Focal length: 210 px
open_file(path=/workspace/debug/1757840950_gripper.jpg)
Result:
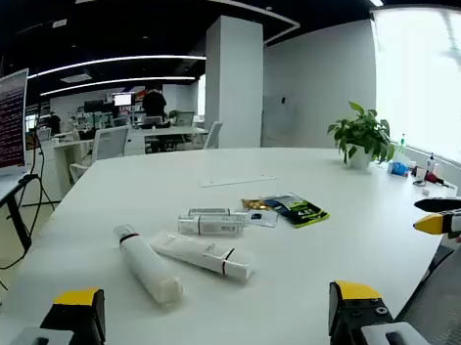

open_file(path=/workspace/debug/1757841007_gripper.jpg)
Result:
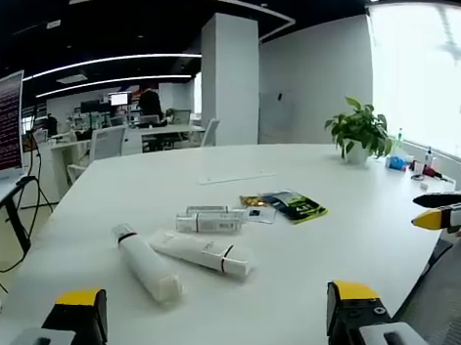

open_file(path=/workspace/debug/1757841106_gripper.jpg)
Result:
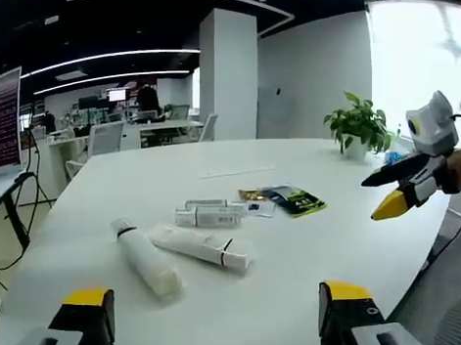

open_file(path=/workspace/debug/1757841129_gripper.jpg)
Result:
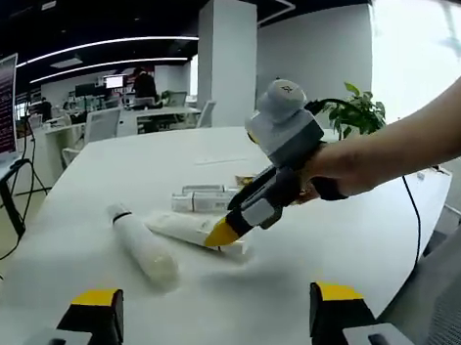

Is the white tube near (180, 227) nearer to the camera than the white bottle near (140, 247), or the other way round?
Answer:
the white bottle
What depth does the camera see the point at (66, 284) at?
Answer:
0.18 metres
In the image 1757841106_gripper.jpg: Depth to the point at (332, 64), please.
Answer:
2.49 metres
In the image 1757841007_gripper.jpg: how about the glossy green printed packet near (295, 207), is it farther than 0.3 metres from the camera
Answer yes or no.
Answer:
yes
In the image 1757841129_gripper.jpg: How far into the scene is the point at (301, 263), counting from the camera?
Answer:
0.26 metres
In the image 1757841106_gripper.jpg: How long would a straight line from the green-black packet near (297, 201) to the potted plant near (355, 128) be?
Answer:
0.70 metres
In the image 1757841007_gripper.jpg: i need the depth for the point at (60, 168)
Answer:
1.96 metres
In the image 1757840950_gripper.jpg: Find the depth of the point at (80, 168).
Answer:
1.49 metres
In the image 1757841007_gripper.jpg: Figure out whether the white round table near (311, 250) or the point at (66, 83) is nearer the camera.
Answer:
the white round table near (311, 250)
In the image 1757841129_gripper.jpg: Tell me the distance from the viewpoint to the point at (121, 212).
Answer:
0.29 metres
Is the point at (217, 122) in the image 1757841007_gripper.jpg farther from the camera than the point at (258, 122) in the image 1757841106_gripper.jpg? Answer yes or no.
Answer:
no
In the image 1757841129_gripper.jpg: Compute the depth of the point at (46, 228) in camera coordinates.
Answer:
0.28 metres
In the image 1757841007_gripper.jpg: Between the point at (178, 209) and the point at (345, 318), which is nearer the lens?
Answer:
the point at (345, 318)
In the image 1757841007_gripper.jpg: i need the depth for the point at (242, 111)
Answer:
3.24 metres
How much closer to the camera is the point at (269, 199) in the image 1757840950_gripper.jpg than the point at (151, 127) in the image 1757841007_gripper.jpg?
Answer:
2.41 metres
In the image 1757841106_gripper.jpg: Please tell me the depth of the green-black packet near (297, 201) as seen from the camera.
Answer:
0.48 metres
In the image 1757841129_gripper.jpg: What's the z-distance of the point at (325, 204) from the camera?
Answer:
0.42 metres
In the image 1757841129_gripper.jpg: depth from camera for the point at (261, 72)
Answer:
3.94 metres
